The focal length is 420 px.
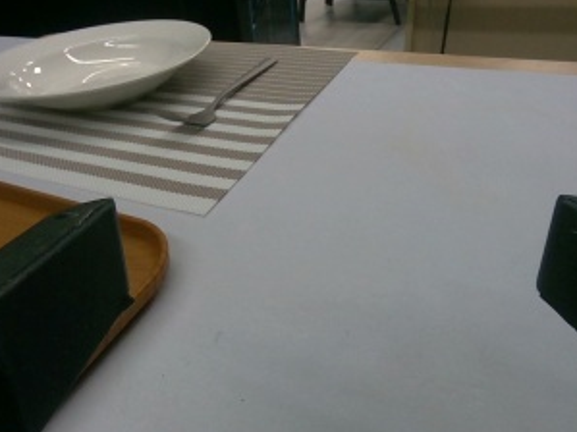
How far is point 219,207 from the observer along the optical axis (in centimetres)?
24.0

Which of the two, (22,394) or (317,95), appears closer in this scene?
(22,394)

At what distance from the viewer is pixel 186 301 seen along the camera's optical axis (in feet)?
0.61

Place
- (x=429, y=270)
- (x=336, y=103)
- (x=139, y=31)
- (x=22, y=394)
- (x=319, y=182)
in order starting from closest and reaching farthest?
(x=22, y=394) → (x=429, y=270) → (x=319, y=182) → (x=336, y=103) → (x=139, y=31)

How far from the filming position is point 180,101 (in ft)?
1.22

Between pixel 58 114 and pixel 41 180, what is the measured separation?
0.373 ft

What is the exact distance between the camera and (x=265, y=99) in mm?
359

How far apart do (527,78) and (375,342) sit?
30.9cm

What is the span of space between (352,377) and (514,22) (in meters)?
1.49

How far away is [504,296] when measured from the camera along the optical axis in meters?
0.17

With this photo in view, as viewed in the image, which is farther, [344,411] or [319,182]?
[319,182]

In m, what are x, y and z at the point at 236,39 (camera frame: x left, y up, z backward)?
(0.191, 0.656, -1.567)

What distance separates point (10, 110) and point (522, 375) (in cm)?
44.2

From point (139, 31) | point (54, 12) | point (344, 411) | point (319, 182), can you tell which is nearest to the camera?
point (344, 411)

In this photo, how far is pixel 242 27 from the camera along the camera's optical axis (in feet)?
5.11

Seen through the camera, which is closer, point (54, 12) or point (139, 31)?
point (139, 31)

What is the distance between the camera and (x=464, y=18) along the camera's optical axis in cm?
133.2

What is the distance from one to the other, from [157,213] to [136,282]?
0.189 feet

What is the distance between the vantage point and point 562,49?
127.0 centimetres

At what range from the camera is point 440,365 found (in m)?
0.15

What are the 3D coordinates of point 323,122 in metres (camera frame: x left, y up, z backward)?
(-0.027, 0.071, -0.316)

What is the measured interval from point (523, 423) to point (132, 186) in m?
0.24

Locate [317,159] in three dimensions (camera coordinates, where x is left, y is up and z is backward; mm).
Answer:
(-19, 37, -274)
